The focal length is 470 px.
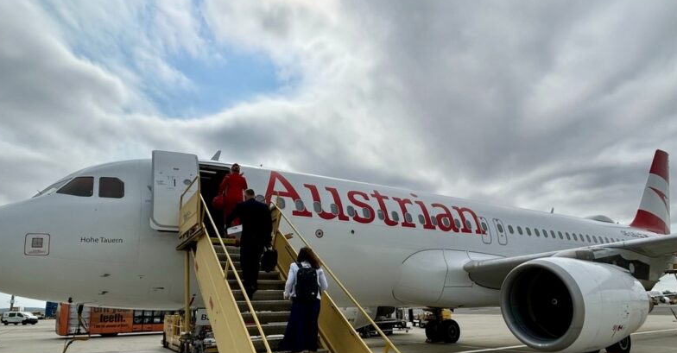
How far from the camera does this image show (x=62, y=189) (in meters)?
7.09

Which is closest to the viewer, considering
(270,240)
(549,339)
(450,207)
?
(270,240)

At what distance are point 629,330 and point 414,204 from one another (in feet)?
15.3

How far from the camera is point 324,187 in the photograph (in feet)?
29.5

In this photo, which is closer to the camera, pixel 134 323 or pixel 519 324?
pixel 519 324

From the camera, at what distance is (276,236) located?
6.52 metres

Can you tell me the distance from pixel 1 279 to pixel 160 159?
255cm

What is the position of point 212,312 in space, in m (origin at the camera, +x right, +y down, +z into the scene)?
(-1.31, 1.45, 5.01)

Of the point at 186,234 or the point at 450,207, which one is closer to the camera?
the point at 186,234

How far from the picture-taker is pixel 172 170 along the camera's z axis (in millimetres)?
7463

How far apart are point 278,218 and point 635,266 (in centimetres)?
719

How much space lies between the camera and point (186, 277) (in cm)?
651

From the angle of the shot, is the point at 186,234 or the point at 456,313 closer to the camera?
the point at 186,234

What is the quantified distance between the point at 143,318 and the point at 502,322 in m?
19.0

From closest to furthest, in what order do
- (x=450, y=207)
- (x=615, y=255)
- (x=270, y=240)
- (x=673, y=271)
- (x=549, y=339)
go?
(x=270, y=240) < (x=549, y=339) < (x=615, y=255) < (x=450, y=207) < (x=673, y=271)

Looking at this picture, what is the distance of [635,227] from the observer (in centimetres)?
1734

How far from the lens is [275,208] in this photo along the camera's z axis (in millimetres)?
6818

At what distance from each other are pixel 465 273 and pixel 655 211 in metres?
12.7

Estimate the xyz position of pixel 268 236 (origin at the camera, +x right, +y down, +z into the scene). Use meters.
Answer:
(-0.80, 0.71, 5.58)

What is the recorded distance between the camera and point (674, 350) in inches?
440

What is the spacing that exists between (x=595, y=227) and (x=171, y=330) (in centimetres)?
1402

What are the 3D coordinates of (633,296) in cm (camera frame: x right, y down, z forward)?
(503, 205, 758)

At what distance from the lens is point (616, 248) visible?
841 cm
